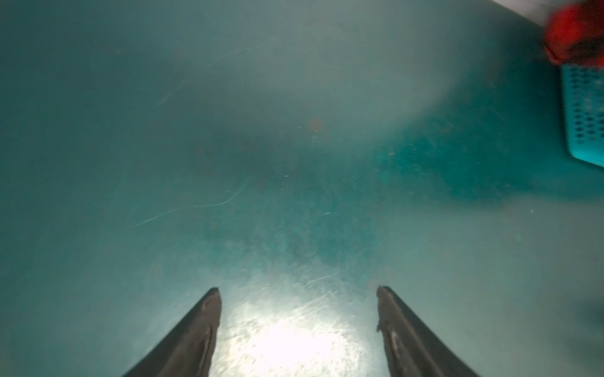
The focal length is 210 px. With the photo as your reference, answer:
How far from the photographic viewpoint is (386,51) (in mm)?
287

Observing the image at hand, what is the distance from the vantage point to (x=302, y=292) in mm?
218

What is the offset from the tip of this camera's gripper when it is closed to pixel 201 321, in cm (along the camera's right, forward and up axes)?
(-3.6, -1.5, 0.3)

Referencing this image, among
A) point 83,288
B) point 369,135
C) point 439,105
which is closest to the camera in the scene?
point 83,288

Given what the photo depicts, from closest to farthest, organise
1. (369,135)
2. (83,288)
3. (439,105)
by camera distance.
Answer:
1. (83,288)
2. (369,135)
3. (439,105)

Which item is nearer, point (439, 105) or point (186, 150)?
point (186, 150)

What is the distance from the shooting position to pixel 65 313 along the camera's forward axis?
0.17 meters

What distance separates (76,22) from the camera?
196 millimetres

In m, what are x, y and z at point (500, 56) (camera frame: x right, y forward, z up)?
(0.330, 0.347, 0.198)

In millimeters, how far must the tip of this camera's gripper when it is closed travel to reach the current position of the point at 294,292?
132

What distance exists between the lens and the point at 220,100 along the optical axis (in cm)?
22.1

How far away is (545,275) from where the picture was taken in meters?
0.31

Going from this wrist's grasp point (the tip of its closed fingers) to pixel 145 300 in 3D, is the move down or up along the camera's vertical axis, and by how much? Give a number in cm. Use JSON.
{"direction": "down", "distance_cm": 4.3}

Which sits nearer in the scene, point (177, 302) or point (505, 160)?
point (177, 302)

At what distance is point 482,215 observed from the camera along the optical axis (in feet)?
0.96

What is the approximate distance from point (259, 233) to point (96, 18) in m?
0.25

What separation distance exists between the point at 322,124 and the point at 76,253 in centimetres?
25.4

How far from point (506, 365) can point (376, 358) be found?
19.4cm

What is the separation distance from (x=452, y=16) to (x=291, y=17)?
0.870ft

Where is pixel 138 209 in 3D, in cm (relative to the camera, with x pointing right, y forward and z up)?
(-14.5, 19.0, -2.1)

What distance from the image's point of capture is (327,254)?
0.753 ft

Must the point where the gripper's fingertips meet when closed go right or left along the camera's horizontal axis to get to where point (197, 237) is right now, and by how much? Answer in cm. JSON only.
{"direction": "left", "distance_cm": 9.6}

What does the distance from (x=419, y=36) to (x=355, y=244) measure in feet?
0.96

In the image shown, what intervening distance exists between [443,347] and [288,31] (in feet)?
0.96

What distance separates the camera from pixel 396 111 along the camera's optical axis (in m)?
0.28

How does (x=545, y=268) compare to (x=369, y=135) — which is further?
(x=545, y=268)

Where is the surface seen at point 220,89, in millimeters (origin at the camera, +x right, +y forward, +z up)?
(-83, 223, 94)
